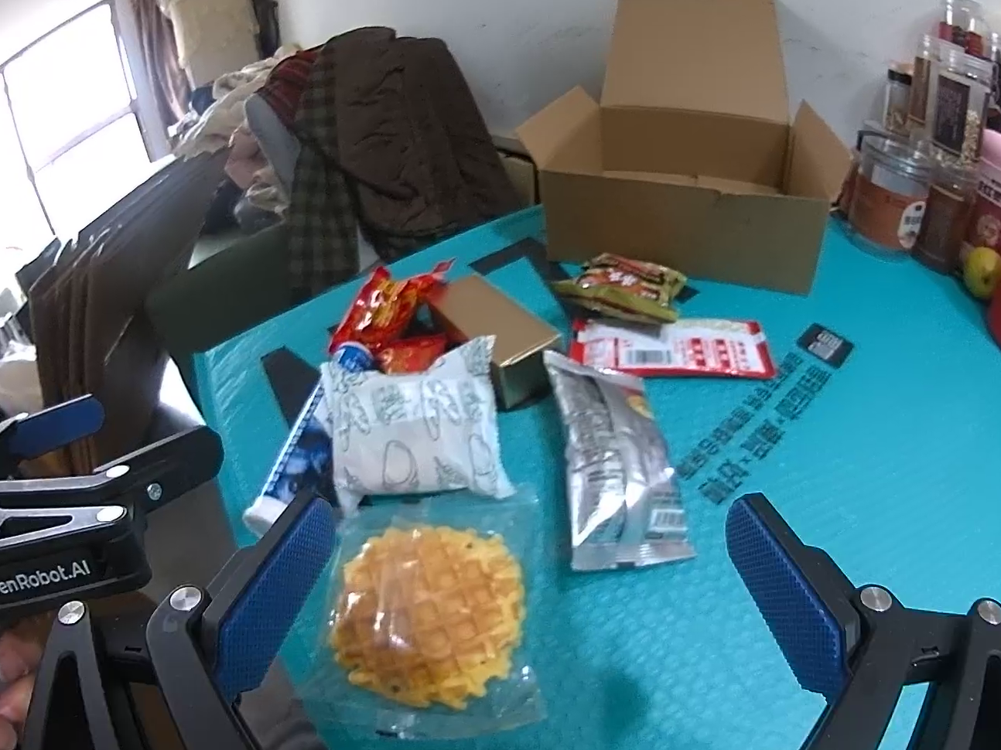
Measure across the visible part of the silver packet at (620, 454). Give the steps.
Actual span ≈ 4.9 cm
Edges: (566, 462), (666, 449)
Apparent span = √((666 - 566)² + (462 - 449)²) = 101 px
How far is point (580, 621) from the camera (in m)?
0.189
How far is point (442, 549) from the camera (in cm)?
19.8
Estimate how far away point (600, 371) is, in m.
0.283
